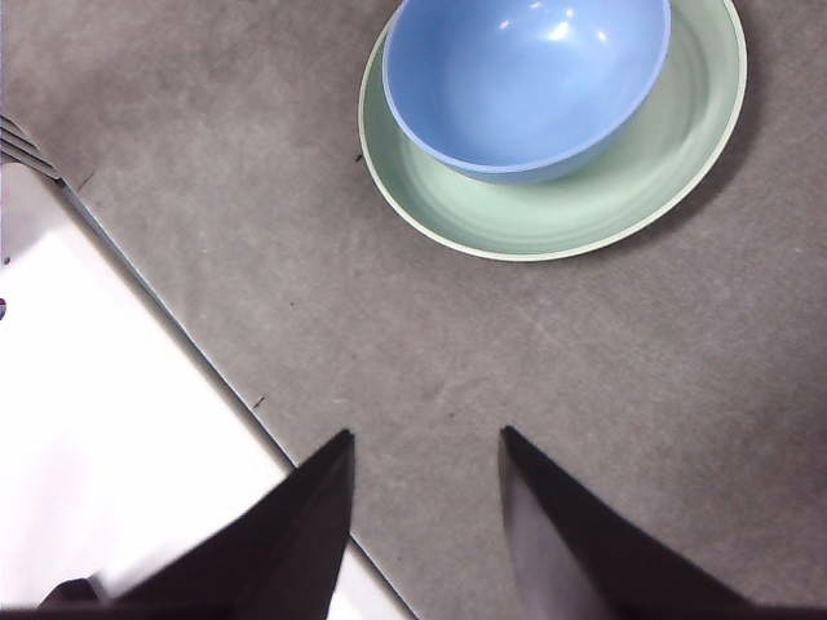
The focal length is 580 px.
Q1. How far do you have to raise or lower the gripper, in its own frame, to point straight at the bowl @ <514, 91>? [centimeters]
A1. up 6.7 cm

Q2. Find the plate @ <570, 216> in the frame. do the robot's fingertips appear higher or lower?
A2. lower

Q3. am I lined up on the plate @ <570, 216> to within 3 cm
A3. no

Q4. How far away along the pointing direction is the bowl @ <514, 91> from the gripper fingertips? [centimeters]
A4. 24.9 cm

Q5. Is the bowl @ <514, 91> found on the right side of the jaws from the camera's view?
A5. yes

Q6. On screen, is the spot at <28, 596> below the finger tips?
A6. yes

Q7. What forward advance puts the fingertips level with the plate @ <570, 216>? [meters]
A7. 0.201 m

